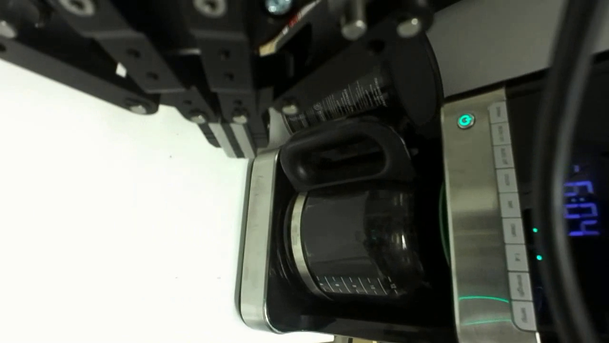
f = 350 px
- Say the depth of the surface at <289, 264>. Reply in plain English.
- Its depth is about 13.8 in.
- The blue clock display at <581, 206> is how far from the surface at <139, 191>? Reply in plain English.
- About 12.9 in apart.
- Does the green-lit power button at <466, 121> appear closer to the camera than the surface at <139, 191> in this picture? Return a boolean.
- True
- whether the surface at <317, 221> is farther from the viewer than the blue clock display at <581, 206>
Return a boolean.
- True
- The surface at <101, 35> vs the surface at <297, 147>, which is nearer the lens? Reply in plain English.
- The surface at <101, 35>.
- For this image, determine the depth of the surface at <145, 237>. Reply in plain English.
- Roughly 12.0 in.
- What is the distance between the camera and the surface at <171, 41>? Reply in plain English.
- It's roughly 3.7 in from the lens.
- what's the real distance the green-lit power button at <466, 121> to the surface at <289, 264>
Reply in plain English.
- Somewhere around 8.2 in.
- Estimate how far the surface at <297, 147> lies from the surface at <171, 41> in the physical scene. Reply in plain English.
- Roughly 10.1 in in a straight line.
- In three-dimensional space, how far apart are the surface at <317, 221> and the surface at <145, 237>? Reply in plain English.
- Around 6.1 in, point to point.
